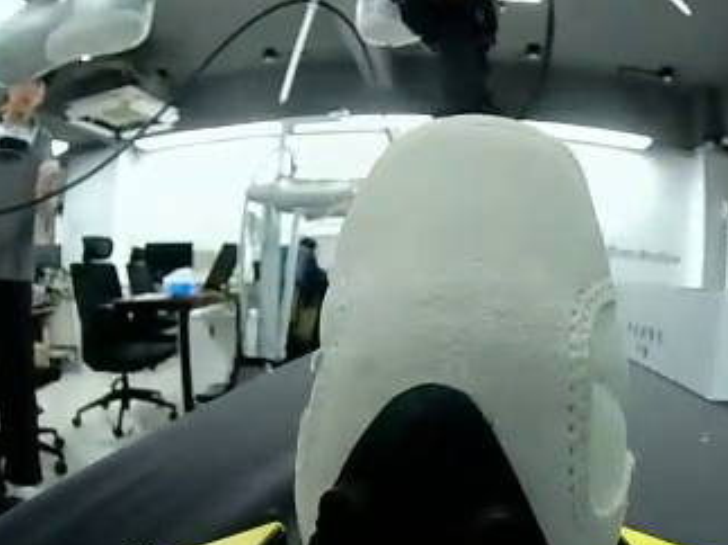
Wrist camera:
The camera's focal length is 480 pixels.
- closer to camera (point 167,406 vs point 120,307): point 120,307
- point 334,111 distance to camera: 504 centimeters
- shallower of point 70,537 and point 316,79: point 70,537
- point 68,534 or point 309,206 nearer camera: point 68,534
